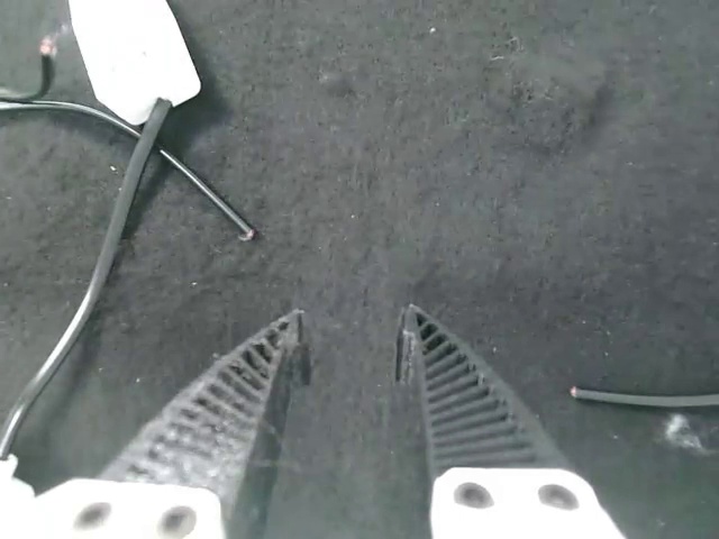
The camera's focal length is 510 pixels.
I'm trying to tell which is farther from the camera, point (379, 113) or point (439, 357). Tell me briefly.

Point (379, 113) lies farther out.

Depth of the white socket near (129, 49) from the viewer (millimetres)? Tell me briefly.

Its depth is about 166 millimeters.

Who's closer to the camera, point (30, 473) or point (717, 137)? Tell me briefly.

Looks like point (717, 137).

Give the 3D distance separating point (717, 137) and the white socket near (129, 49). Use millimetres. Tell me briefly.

I get 185 millimeters.

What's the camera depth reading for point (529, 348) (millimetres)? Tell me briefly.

155 millimeters.

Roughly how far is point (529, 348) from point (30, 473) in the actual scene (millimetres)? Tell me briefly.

Around 174 millimeters, point to point.

